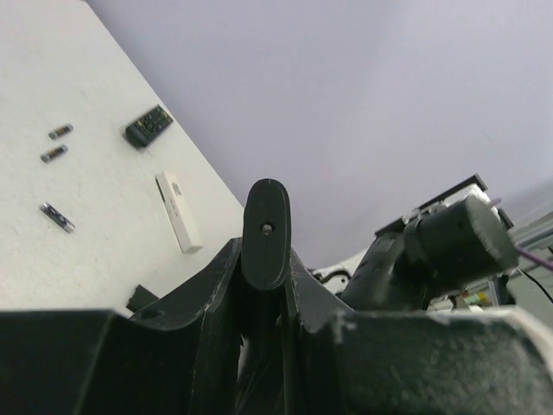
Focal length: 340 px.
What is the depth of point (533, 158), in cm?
72.2
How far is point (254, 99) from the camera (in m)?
0.778
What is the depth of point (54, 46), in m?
0.569
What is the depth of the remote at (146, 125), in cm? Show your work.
Physical span ≈ 4.8 cm
Endpoints: (141, 117), (156, 138)
Span in pixels = √((156 − 141)² + (138 − 117)²) = 26 px
Depth = focal length × physical span / span in pixels = 340 × 4.8 / 26 = 62.8 cm
